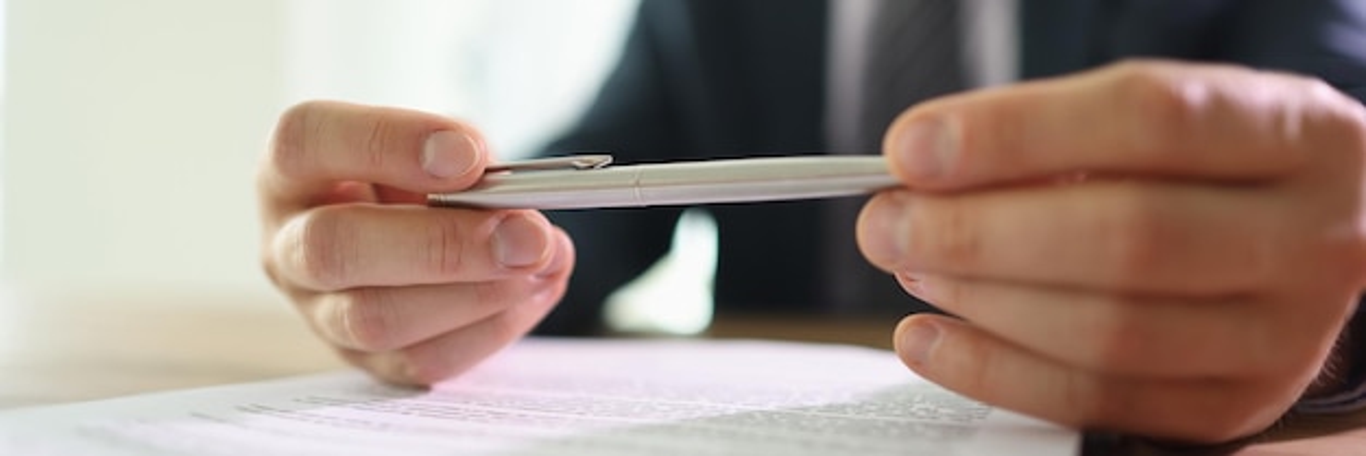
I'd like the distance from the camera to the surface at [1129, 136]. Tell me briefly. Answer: Depth: 40.3 cm.
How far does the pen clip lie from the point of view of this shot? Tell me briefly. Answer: 50.5 cm.
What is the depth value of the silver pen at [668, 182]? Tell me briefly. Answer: I'd estimate 46.3 cm.
